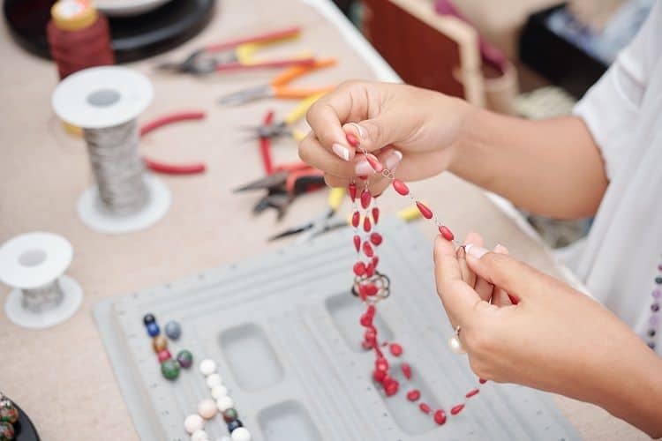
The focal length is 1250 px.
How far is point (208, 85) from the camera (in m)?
0.899
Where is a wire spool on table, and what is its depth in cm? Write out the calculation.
Location: (112, 147)
Endpoints: (94, 68), (131, 230)
Size in pixels = sqrt((131 - 94)^2 + (230 - 68)^2) = 166 px
Physical size: about 10.3 cm
Depth = focal length * physical size / size in pixels = 1250 * 10.3 / 166 = 77.6 cm
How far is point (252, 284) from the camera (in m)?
0.754
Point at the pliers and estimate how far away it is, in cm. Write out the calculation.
Location: (237, 55)
Endpoints: (158, 67), (312, 56)
Size in pixels = sqrt((312 - 158)^2 + (67 - 56)^2) = 154 px
Physical size: about 11.3 cm
Depth = focal length * physical size / size in pixels = 1250 * 11.3 / 154 = 91.7 cm
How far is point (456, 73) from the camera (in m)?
1.052
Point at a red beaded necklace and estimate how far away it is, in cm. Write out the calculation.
Location: (380, 282)
Endpoints: (354, 137), (436, 422)
Size in pixels = sqrt((436 - 354)^2 + (422 - 137)^2) = 297 px
Physical size: about 16.9 cm
Depth = focal length * physical size / size in pixels = 1250 * 16.9 / 297 = 71.1 cm
